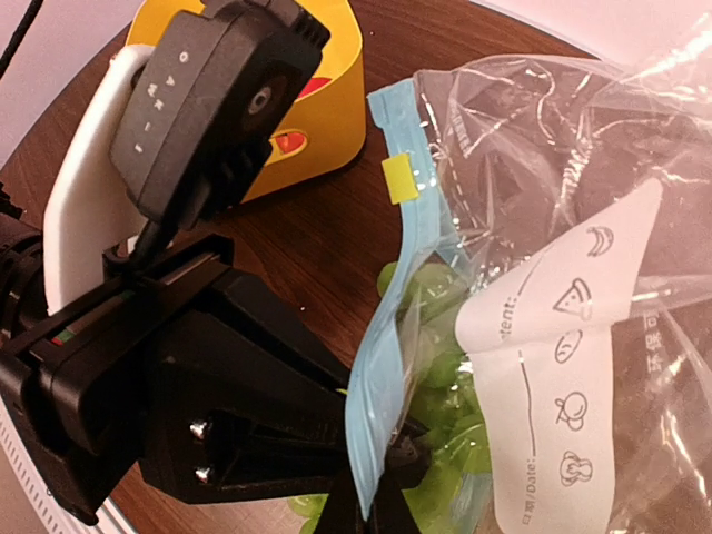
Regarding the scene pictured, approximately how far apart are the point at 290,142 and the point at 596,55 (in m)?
0.379

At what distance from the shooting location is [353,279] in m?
0.297

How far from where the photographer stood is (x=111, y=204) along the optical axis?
0.267ft

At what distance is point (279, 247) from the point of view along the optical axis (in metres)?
0.315

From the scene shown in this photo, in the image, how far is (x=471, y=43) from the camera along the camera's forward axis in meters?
0.367

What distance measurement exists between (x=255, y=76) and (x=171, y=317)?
2.39 inches

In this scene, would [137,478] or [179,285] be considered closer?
[179,285]

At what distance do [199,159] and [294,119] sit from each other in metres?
0.182

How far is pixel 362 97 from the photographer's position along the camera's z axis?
0.268m

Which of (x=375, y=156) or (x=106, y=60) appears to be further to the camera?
(x=106, y=60)

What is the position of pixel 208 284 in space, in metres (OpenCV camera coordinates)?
(-0.045, 0.006, 0.104)

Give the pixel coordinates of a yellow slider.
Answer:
[399, 180]

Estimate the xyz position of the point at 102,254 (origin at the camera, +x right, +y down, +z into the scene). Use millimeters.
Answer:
(-71, -3, 87)

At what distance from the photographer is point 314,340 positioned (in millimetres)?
109

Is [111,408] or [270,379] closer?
[111,408]

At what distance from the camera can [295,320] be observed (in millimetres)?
112

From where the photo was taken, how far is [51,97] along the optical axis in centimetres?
49.8
